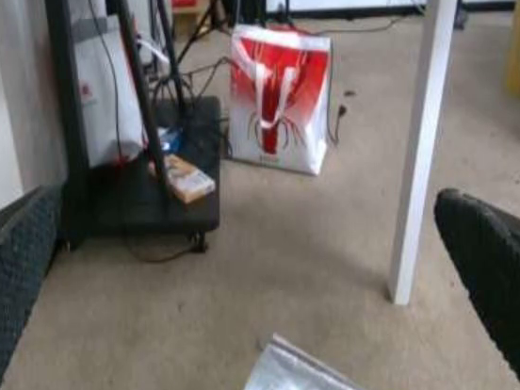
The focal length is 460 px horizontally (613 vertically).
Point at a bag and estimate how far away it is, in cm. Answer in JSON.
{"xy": [282, 67], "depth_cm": 127.4}
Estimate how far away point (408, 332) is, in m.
0.869
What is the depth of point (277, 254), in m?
1.076
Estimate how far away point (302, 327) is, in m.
0.896
